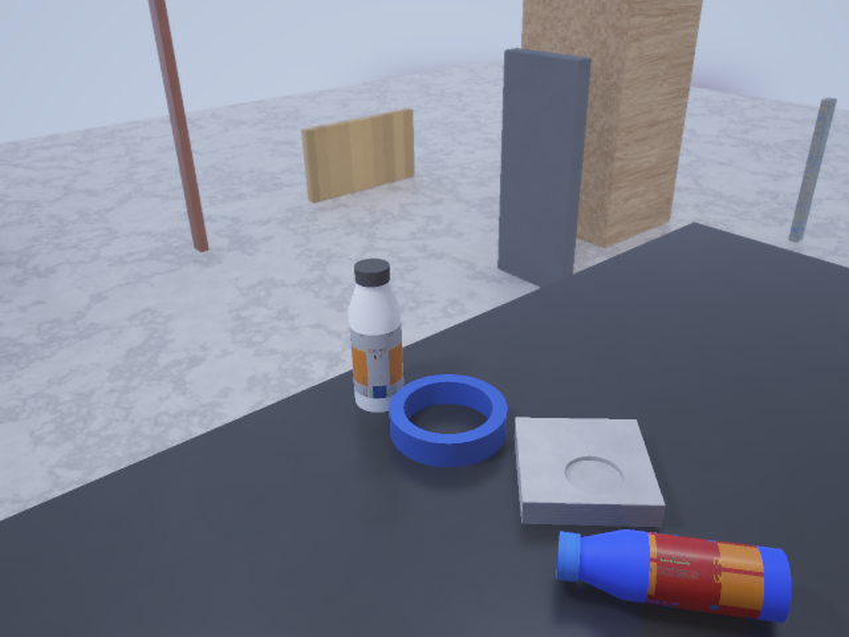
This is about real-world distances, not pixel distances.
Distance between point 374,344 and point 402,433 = 8.1 cm
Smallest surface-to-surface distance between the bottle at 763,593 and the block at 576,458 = 3.4 cm
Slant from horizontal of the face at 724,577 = 44°
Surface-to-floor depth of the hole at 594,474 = 0.4 cm
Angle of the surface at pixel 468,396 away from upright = 0°
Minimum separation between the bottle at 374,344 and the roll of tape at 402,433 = 0.6 cm
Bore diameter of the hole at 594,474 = 4.3 cm
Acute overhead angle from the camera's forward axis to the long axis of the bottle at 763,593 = 78°
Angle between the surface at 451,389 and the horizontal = 89°
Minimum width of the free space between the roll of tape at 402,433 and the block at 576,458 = 0.7 cm
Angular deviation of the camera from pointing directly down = 62°
